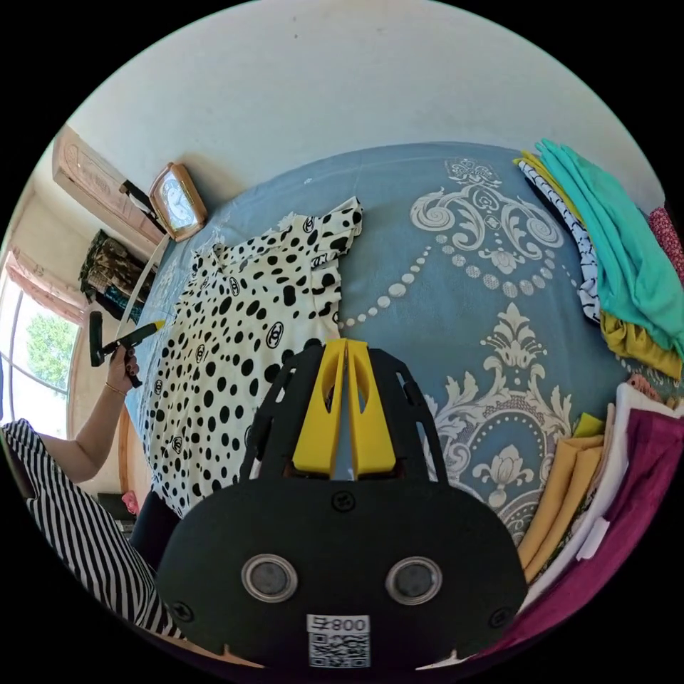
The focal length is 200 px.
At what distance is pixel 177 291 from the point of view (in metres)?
0.61

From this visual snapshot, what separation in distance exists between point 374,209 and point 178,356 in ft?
1.92

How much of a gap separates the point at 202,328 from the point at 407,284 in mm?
461

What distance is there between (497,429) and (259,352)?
0.34 m

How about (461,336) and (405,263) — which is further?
(405,263)

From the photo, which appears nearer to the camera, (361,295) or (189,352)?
(361,295)

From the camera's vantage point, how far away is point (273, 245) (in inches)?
15.62

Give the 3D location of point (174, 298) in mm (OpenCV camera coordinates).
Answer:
(-659, -186, 597)

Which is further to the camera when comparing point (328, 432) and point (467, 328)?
point (467, 328)

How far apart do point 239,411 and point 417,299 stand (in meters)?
0.32

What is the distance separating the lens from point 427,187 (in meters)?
0.30

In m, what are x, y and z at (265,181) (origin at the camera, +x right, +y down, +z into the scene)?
(-0.323, -0.682, 0.619)

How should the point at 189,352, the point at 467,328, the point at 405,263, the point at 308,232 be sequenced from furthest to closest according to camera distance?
the point at 189,352, the point at 308,232, the point at 405,263, the point at 467,328

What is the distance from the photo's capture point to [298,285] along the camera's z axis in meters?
0.32

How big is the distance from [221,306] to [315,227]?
272 mm

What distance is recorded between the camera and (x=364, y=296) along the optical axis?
276 millimetres

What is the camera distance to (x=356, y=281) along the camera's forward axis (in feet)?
0.95

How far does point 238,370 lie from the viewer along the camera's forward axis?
1.042 ft

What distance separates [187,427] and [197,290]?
1.276ft

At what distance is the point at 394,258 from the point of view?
10.91 inches

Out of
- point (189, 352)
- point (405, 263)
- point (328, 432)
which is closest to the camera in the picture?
point (328, 432)

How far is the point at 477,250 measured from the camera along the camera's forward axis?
231 mm

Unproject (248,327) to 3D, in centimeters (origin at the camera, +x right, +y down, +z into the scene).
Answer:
(-17.2, -3.5, 33.7)
